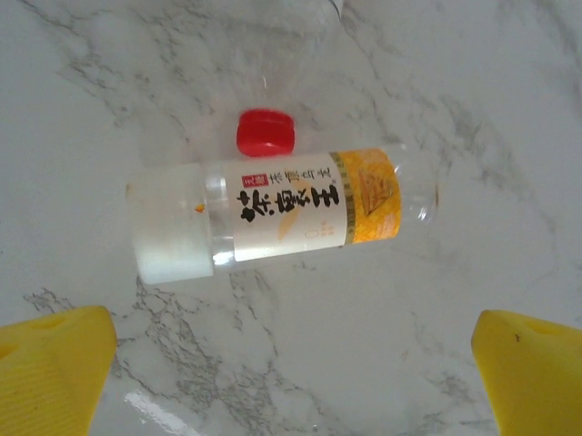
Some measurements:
Determine whether the spot at pixel (420, 259) or the spot at pixel (20, 163) is closer to the camera.
spot at pixel (20, 163)
does the orange-labelled bottle at (282, 213) sit closer to the lens than the marble table at (473, 109) does
yes
Range to the red-capped bottle at (266, 133) in millimetres? Digits only.
187
Next, the distance between the spot at pixel (257, 232) and the orange-labelled bottle at (282, 213). [millimetres] Digits only.
14
Compute the norm of the vector from the marble table at (473, 109) to the spot at pixel (449, 278). [millimetres] Digits only.
123
